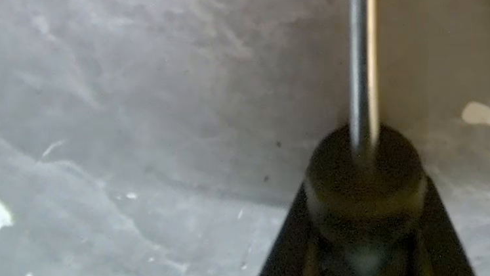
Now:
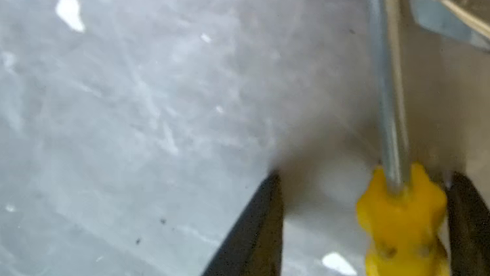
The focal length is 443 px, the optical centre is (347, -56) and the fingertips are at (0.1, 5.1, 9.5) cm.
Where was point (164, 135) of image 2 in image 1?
[228, 38]
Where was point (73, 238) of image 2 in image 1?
[203, 202]
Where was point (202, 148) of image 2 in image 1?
[272, 36]
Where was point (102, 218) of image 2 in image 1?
[218, 167]
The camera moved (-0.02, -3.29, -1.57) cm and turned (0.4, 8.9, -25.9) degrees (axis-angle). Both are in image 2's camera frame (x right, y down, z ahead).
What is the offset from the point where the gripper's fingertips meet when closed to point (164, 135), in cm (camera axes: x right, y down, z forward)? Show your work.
Match in image 1: (228, 38)
Lens distortion: small
Without the rotation = (228, 38) rotated by (-0.4, -8.9, 25.9) degrees = (120, -34)
Disparity in y = -34 - 135 = -169 px
Pixels from centre = -34 - (-56) = 22 px
Depth = (focal length · move down - pixels from centre · move ahead) / disparity = (443 · (-3.29) - 22 · (-1.57)) / (-169) = (-1457.47 - (-34.54)) / (-169) = -1422.93 / (-169) = 8.4 cm
Right of the camera ≈ -3.5 cm
Down from the camera ≈ 3.4 cm
Offset = (right, down, depth) - fingertips = (-3.5, 3.4, 8.4) - (0.1, 5.1, 9.5) = (-3.6, -1.7, -1.1) cm
Would closing now pinch that exact spot? no
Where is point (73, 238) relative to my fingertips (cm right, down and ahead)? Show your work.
Match in image 1: (203, 202)
Lens distortion: small
Without the rotation = (203, 202) rotated by (-0.4, -8.9, 25.9) degrees = (12, 116)
Disparity in y = 116 - 238 = -122 px
Pixels from centre = 116 - (-56) = 172 px
Depth = (focal length · move down - pixels from centre · move ahead) / disparity = (443 · (-3.29) - 172 · (-1.57)) / (-122) = (-1457.47 - (-270.04)) / (-122) = -1187.43 / (-122) = 9.7 cm
Right of the camera ≈ -6.1 cm
Down from the camera ≈ 6.0 cm
Offset = (right, down, depth) - fingertips = (-6.1, 6.0, 9.7) - (0.1, 5.1, 9.5) = (-6.2, 0.9, 0.2) cm
Would closing now pinch that exact spot? no
